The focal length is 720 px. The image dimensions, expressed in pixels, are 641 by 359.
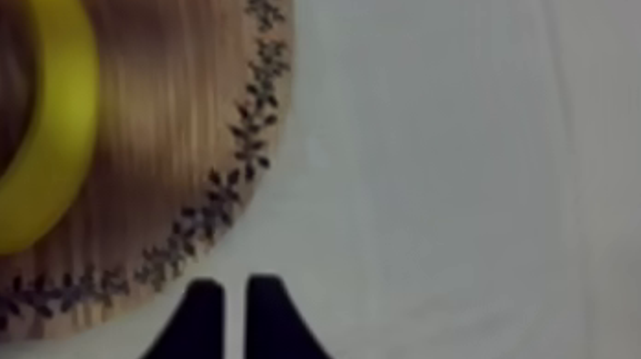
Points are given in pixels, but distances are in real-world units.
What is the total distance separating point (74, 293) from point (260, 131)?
12.4 cm

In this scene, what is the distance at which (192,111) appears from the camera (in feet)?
1.157

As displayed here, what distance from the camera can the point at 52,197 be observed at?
29.4cm

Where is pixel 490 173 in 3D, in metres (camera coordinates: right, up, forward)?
(0.112, 0.003, 0.461)

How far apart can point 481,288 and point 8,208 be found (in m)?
0.301

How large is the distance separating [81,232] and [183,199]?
0.053m

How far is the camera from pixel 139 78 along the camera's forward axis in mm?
343

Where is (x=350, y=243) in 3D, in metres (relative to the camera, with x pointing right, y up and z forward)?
(0.017, -0.037, 0.408)

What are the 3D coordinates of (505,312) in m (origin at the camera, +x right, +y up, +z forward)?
(0.126, -0.090, 0.471)

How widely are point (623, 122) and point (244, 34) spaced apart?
0.905 ft

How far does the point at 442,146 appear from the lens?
44.0 centimetres

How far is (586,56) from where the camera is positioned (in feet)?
1.576

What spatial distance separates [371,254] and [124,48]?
0.182m

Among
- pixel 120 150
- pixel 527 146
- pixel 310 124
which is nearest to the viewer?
pixel 120 150

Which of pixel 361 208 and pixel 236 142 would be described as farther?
pixel 361 208

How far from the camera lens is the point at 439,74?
1.439ft

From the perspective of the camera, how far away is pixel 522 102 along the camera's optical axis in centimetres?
47.4

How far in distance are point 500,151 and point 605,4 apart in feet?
0.424

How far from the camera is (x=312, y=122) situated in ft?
1.294

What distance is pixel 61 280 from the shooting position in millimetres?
320

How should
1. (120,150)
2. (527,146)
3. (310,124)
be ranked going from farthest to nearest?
(527,146) → (310,124) → (120,150)

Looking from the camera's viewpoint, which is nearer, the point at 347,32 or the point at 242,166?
the point at 242,166
